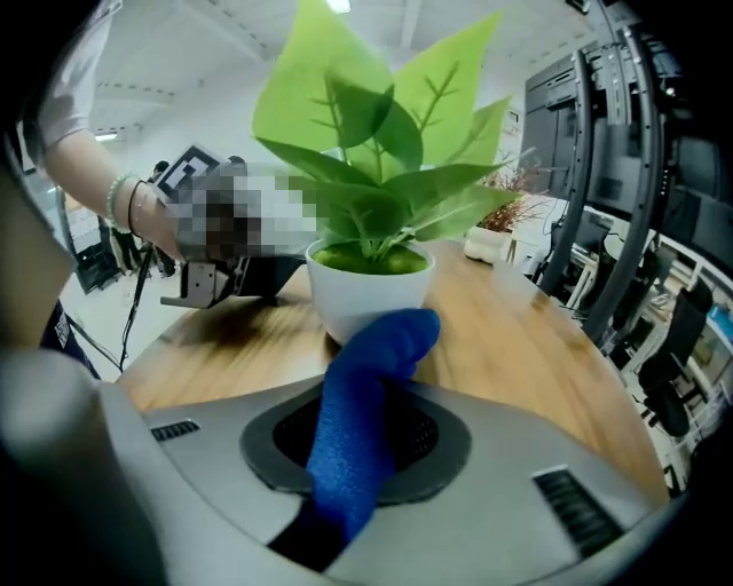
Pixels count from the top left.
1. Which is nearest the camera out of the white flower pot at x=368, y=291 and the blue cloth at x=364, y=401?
The blue cloth.
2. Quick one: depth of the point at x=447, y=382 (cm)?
13 cm.
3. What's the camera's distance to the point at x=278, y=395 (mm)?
71 mm.
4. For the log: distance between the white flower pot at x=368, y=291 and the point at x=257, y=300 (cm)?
18 cm.
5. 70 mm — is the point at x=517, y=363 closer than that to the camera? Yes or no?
No.
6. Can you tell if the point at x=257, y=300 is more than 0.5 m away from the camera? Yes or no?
No.
